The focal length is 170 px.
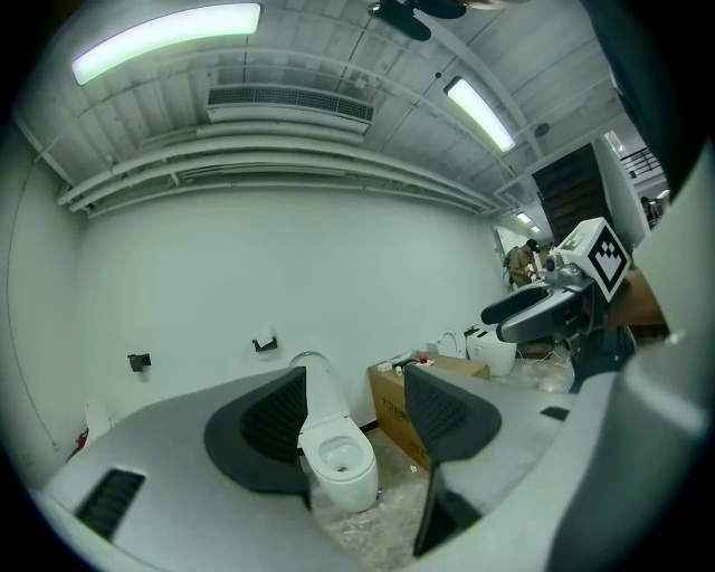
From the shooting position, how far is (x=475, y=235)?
2.896 meters

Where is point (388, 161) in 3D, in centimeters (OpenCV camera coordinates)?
(30.9, -130.0, 149.7)

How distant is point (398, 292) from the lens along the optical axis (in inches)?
70.60

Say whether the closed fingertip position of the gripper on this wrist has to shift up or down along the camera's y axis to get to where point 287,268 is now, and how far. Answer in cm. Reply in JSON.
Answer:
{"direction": "up", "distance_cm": 21.0}

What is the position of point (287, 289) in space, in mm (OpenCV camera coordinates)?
(-594, 26, 1357)

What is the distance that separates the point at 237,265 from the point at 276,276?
347 mm

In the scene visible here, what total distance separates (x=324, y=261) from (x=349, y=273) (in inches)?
10.08

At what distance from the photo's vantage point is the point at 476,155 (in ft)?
5.953

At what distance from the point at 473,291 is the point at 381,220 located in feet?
6.204

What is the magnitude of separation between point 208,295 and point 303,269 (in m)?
0.825

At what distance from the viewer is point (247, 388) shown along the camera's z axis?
0.211 feet

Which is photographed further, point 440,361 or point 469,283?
point 469,283

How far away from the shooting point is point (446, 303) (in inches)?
82.50

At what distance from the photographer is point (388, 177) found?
5.563 feet

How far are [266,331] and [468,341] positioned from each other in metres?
2.405

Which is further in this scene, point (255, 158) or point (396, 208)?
point (396, 208)

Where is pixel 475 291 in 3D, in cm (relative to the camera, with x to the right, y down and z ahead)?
(194.7, 6.9, 248.3)

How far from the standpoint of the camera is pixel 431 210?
2.395 m

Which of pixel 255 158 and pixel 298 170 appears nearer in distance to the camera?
pixel 255 158

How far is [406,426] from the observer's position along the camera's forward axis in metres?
0.983

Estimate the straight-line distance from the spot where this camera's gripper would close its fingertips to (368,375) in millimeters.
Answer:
1593

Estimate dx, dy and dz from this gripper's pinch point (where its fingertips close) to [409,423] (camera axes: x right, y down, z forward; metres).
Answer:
(0.342, 0.889, 0.834)

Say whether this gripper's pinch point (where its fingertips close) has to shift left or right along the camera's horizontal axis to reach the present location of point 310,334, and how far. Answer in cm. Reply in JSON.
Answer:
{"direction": "left", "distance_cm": 41.4}

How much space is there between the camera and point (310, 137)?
1.136 m

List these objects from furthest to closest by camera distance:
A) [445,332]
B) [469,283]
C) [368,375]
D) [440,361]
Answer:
[469,283] → [445,332] → [368,375] → [440,361]

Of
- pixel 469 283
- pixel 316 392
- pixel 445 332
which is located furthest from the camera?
pixel 469 283

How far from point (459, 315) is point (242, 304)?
257.1 cm
